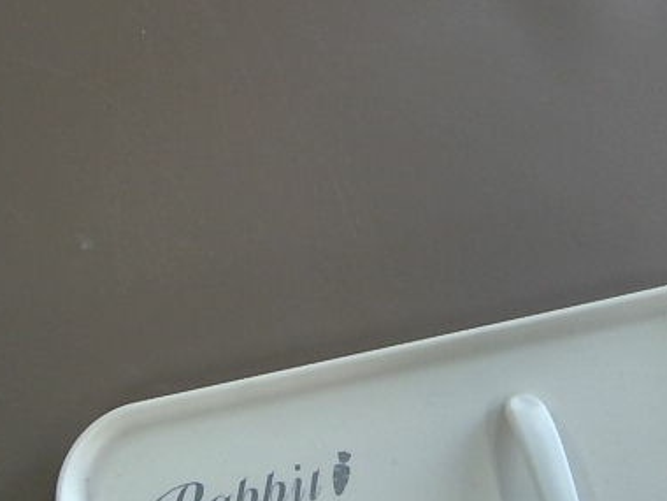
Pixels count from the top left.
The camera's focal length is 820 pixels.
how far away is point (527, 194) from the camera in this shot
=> From the viewpoint of this photo, point (527, 194) is 0.375 meters away.
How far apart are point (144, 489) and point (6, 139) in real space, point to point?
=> In the real scene, point (144, 489) and point (6, 139) are separated by 0.159 meters, point to point.
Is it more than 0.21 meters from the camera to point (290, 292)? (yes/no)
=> Yes.
